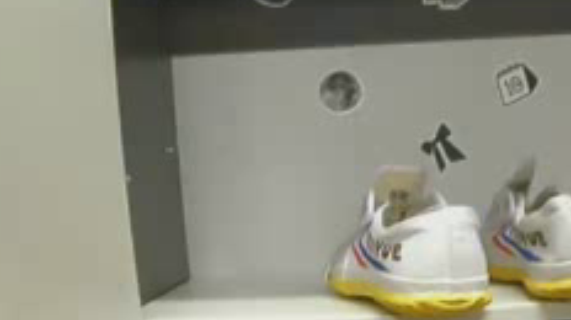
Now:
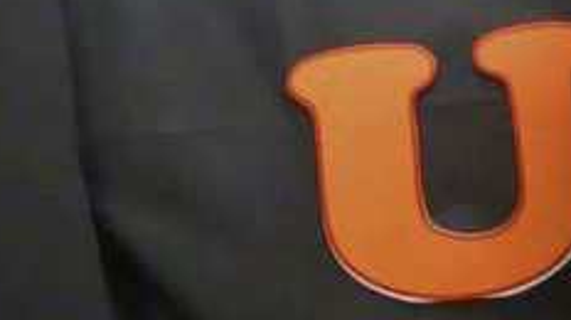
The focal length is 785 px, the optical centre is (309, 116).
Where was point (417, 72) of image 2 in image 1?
hidden
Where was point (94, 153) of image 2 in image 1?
out of view
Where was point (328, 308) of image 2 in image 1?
out of view
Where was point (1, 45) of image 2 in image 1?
out of view
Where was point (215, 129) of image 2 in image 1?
out of view
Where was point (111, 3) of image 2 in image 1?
out of view
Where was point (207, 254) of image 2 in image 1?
out of view
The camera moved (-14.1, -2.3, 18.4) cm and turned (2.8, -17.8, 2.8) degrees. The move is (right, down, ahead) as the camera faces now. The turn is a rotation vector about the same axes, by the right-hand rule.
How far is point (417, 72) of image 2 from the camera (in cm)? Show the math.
Match in image 1: hidden, so can't triangulate
Depth ≈ 85.9 cm
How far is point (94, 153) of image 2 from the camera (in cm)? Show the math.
Match in image 1: out of view, so can't triangulate
Depth ≈ 91.3 cm
